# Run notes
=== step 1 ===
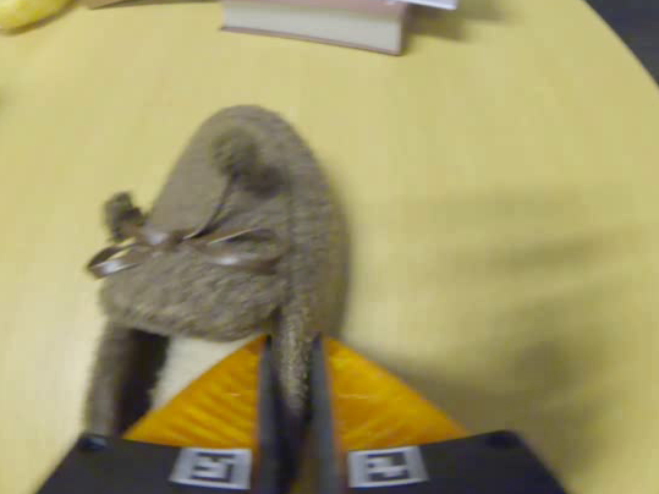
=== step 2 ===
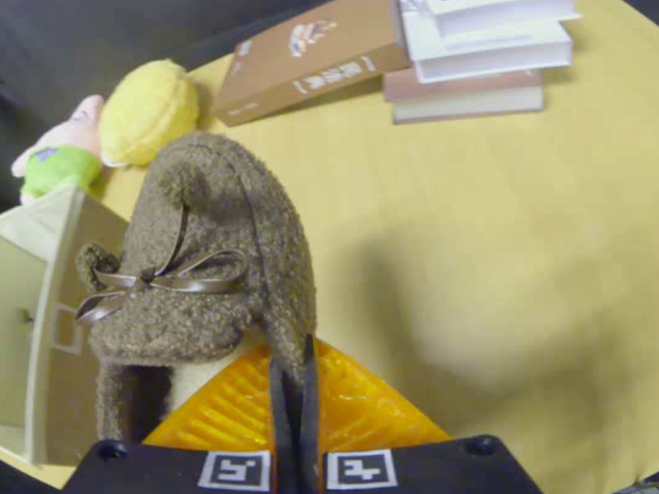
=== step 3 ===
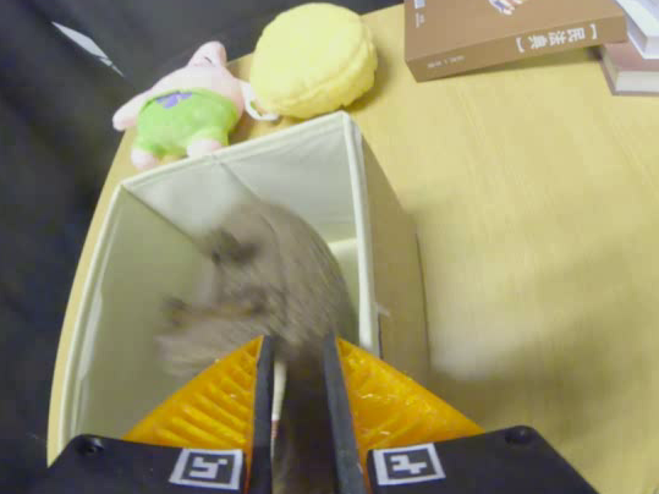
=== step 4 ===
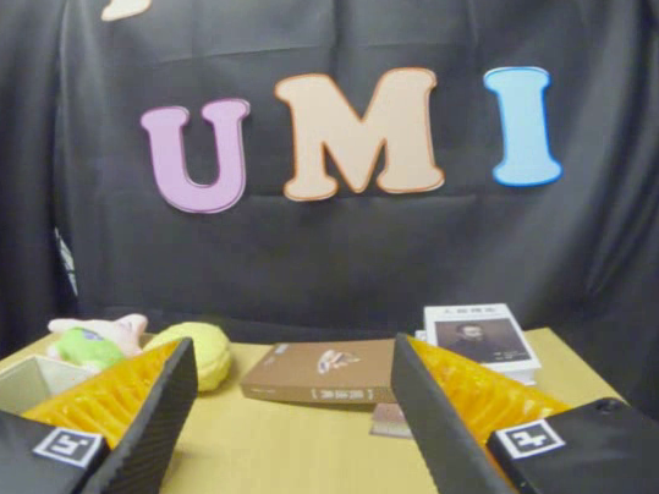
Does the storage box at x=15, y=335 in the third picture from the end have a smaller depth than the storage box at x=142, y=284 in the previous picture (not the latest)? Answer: Nope
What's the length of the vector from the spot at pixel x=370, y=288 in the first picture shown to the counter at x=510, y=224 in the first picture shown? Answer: 9.6 centimeters
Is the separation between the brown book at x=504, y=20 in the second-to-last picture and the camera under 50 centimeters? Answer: Yep
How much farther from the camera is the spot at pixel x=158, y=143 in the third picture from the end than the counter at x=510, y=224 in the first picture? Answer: 26.2 centimeters
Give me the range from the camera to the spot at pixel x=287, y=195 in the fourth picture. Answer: 93.6 centimeters
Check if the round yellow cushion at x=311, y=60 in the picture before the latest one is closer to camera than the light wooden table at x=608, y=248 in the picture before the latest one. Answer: Nope
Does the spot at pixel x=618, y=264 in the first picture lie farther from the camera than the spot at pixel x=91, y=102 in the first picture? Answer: Nope
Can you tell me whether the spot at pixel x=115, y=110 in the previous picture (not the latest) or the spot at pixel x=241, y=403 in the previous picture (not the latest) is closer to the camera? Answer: The spot at pixel x=241, y=403 in the previous picture (not the latest)
